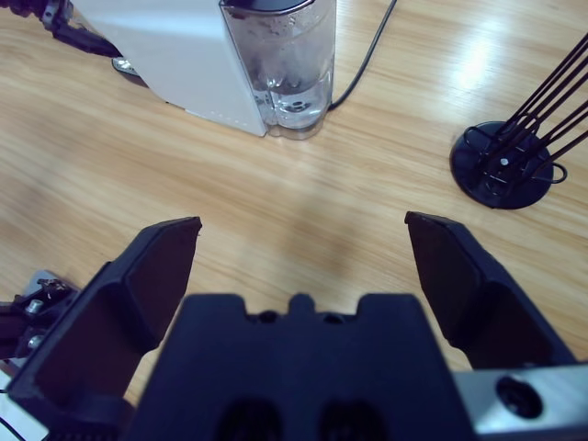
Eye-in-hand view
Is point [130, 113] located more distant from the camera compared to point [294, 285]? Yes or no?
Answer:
yes
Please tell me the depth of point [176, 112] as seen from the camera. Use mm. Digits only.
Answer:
386
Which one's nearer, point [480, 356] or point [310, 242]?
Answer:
point [480, 356]
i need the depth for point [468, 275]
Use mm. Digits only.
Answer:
77
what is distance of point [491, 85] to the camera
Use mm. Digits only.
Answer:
347
